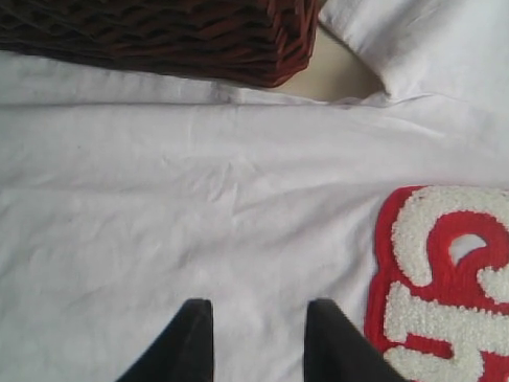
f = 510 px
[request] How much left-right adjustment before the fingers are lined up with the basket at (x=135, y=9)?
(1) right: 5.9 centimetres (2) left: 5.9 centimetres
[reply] (2)
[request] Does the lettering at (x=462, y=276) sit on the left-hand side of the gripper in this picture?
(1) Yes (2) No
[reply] (2)
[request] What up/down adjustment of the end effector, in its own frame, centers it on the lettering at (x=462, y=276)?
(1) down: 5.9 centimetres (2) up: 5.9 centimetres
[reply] (1)
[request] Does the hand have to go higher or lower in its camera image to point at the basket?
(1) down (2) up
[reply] (2)
